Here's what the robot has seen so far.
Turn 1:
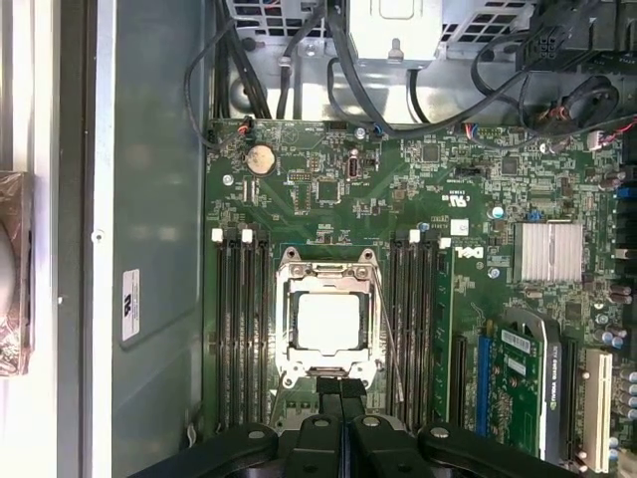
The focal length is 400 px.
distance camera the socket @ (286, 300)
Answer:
About 11.3in from the camera.
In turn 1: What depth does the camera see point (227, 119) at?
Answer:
That's 11.3in.
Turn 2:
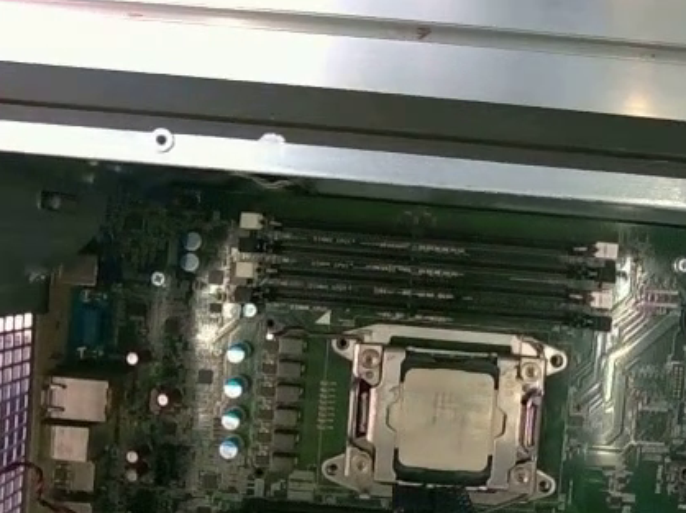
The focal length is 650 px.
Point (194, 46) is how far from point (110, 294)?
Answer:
Looks like 4.9in.
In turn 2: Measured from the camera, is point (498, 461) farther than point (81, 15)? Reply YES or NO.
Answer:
NO
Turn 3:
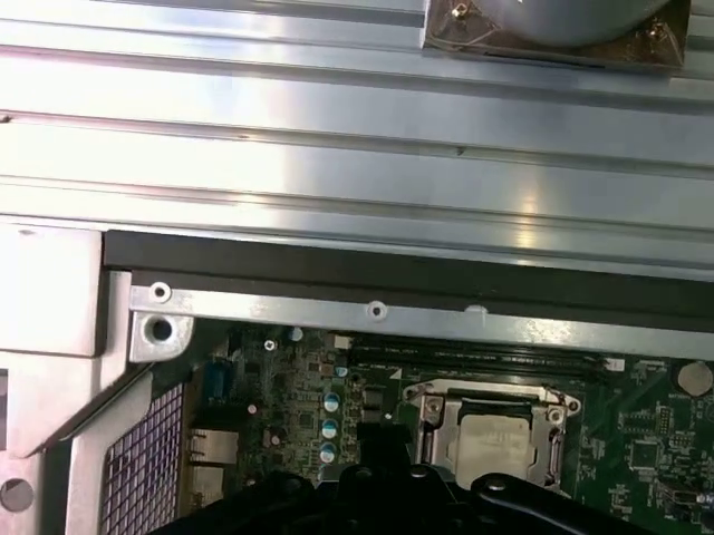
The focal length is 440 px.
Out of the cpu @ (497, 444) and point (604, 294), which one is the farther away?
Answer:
I'd go with the cpu @ (497, 444).
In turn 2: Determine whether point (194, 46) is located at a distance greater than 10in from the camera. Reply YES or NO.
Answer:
YES
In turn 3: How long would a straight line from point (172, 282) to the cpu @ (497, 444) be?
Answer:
8.4in or so.
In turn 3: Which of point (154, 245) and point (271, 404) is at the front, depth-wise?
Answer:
Point (154, 245) is nearer the lens.
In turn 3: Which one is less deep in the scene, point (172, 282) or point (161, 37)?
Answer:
Point (172, 282) is closer.
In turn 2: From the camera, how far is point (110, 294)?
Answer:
11.6in from the camera.
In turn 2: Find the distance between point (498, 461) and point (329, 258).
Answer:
4.5in
